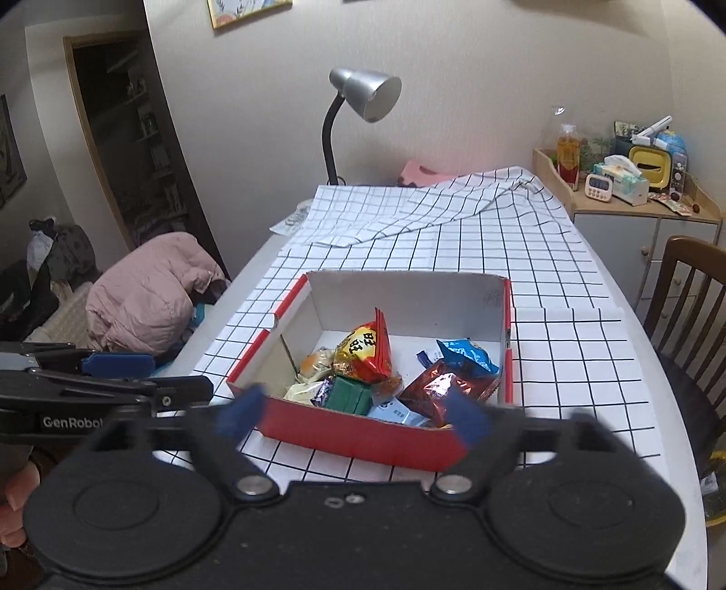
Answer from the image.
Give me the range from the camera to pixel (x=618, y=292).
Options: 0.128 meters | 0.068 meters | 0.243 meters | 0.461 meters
0.461 meters
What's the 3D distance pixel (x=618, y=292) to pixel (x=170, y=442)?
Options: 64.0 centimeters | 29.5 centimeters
64.0 centimeters
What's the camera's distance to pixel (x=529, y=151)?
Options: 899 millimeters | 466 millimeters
899 millimeters
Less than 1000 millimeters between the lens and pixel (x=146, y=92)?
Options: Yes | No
No
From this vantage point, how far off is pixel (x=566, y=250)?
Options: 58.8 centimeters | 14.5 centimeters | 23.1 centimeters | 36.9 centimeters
58.8 centimeters
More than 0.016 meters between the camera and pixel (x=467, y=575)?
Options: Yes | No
Yes
